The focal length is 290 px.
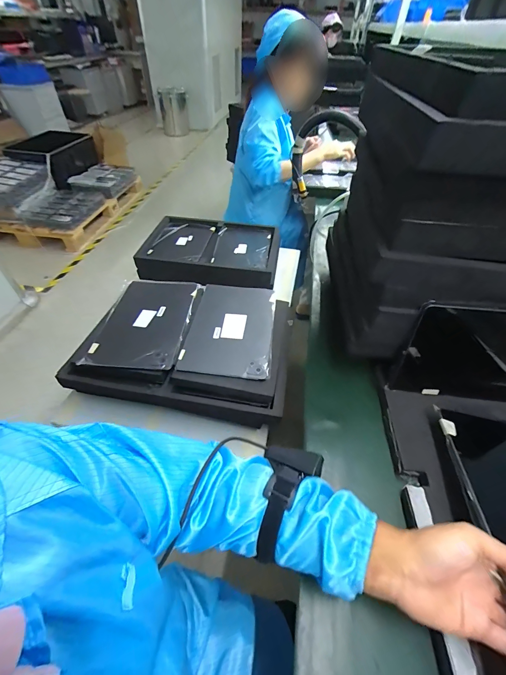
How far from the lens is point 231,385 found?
1.718 ft

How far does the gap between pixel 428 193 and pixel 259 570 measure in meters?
0.972

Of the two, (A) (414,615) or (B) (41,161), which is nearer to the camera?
(A) (414,615)

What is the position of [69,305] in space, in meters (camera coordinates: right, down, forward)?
(-1.021, -0.181, 1.631)

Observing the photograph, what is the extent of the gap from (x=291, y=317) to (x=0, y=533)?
590 mm

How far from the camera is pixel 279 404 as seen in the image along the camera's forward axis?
527mm

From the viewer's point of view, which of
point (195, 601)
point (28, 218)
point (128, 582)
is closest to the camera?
point (128, 582)

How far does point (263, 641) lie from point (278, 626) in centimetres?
3.2

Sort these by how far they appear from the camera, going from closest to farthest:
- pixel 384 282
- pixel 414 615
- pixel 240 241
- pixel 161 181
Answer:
pixel 414 615
pixel 384 282
pixel 240 241
pixel 161 181

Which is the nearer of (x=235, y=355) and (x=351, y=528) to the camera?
(x=351, y=528)

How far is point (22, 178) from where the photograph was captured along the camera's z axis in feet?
5.817

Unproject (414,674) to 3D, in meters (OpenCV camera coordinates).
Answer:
(0.164, 0.341, 0.297)

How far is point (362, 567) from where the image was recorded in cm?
28.5

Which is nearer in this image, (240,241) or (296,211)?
(240,241)

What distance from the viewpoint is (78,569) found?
0.203 m

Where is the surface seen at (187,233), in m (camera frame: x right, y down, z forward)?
(-0.226, -0.361, 1.015)

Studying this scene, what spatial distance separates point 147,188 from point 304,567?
9.071 ft

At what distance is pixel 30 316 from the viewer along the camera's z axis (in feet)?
5.003

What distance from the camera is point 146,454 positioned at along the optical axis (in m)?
0.312

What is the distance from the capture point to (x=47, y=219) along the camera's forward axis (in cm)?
177.2

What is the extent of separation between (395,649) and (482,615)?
0.102 meters

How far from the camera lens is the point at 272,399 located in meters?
0.530

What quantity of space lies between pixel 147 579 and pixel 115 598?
0.059 m
